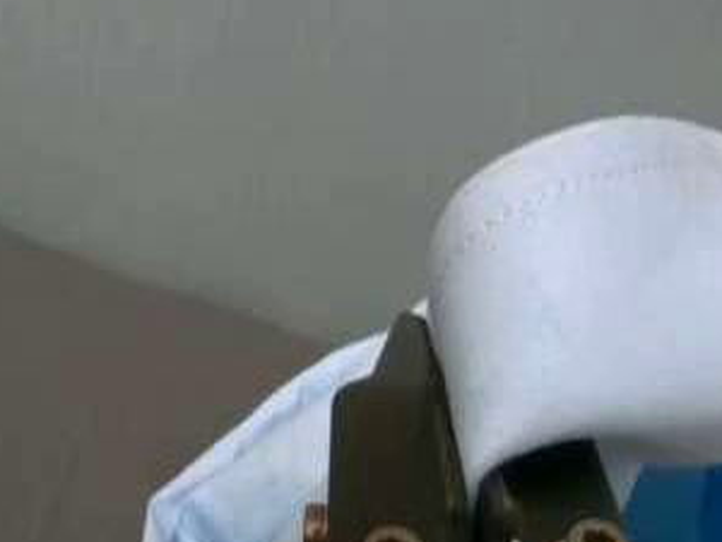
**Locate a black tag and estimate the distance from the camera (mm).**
The camera can't see the black tag from here.

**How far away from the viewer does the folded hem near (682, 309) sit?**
The depth is 114 mm.

